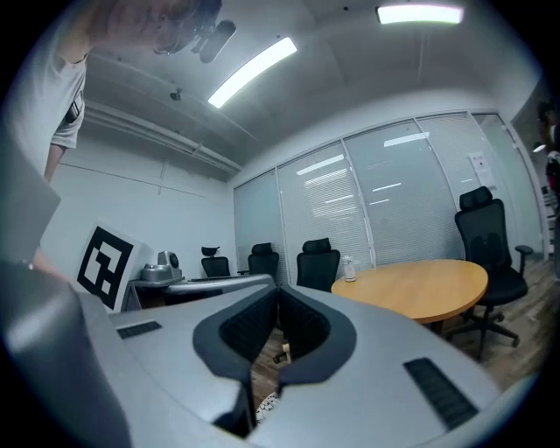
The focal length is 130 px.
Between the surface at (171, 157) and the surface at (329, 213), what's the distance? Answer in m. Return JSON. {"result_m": 2.819}
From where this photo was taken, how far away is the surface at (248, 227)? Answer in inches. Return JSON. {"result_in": 90.9}
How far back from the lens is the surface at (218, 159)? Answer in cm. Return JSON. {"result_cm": 219.5}
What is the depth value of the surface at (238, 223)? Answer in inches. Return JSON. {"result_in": 97.8}
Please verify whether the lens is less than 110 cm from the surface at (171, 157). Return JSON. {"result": false}
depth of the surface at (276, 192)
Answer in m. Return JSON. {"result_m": 2.058}
